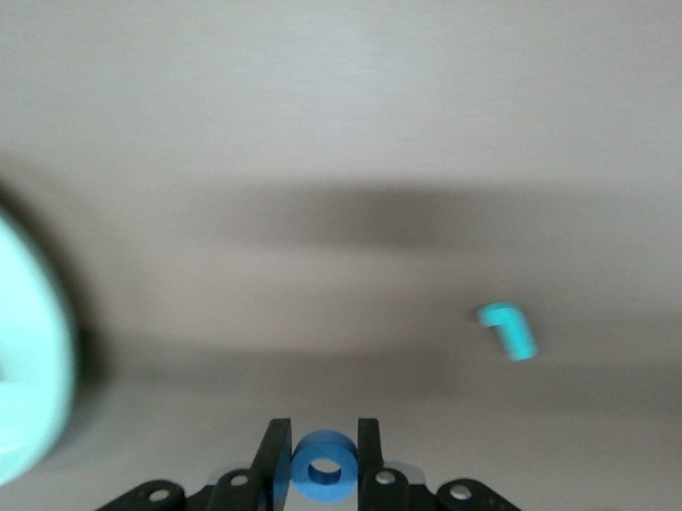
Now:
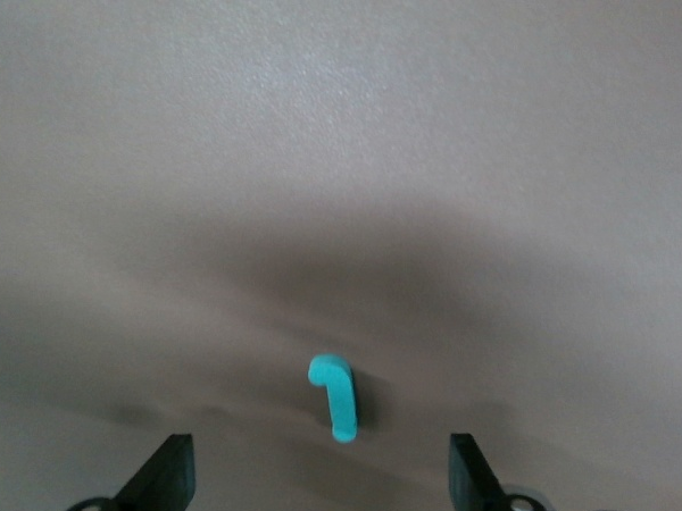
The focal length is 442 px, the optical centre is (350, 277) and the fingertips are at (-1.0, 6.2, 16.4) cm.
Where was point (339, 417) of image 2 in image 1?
[521, 341]
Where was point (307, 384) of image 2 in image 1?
[479, 327]
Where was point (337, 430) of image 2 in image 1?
[522, 351]
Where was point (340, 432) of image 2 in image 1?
[524, 351]
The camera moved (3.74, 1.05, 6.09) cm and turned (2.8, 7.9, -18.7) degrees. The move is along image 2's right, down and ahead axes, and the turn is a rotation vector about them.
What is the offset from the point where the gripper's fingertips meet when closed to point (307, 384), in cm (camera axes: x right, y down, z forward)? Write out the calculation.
In image 1: (479, 327)
Lens distortion: small
Without the rotation = (479, 327) rotated by (-2.8, -7.9, 18.7) degrees = (391, 375)
Disparity in x = 391 − 307 = 84 px
Pixels from centre = 391 − 350 = 41 px
Depth = (focal length × move right − pixels from centre × move ahead) ÷ disparity = (442 × 3.74 − 41 × 6.09) ÷ 84 = (1653.08 − 249.69) ÷ 84 = 1403.39 ÷ 84 = 16.7 cm
Right of the camera = (x − centre x) × depth ÷ focal length = (307 − 350) × 16.7 ÷ 442 = -1.6 cm
Down from the camera = (y − centre y) × depth ÷ focal length = (384 − 277) × 16.7 ÷ 442 = 4.0 cm
Offset = (right, down, depth) − fingertips = (-1.6, 4.0, 16.7) − (-1.0, 6.2, 16.4) = (-0.6, -2.2, 0.3) cm
Would the fingertips close on that exact spot? no
